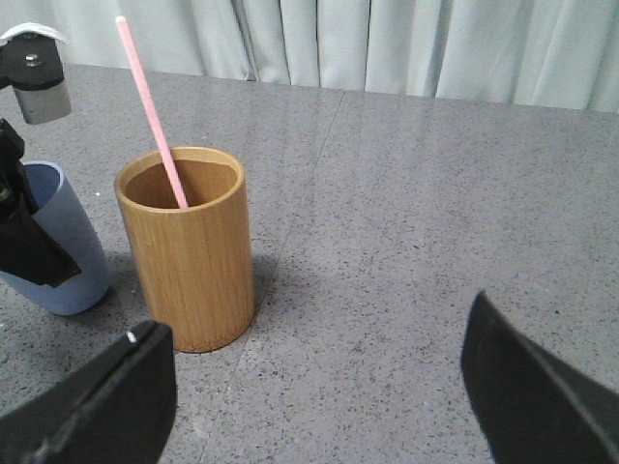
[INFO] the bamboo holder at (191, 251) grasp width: 77 mm
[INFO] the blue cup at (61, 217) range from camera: 327 mm
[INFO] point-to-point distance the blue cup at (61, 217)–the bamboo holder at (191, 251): 102 mm
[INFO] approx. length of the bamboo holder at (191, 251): 149 mm
